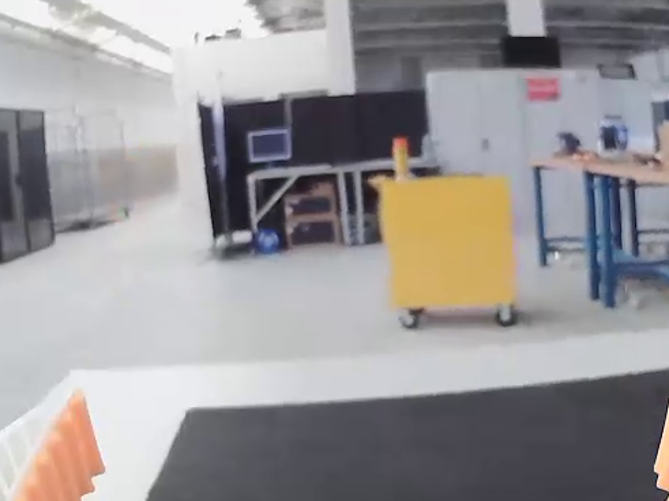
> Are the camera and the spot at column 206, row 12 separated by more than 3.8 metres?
yes
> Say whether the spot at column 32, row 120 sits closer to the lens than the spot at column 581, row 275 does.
no
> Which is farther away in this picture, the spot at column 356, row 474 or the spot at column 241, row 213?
The spot at column 241, row 213.
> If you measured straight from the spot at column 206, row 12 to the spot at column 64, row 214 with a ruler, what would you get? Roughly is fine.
Roughly 3.1 metres in a straight line.
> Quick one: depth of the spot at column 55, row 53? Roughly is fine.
Looks like 8.5 metres.
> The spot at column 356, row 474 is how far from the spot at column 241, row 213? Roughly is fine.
Looks like 7.3 metres.
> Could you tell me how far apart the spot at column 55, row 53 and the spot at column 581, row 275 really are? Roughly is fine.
Looks like 6.8 metres.
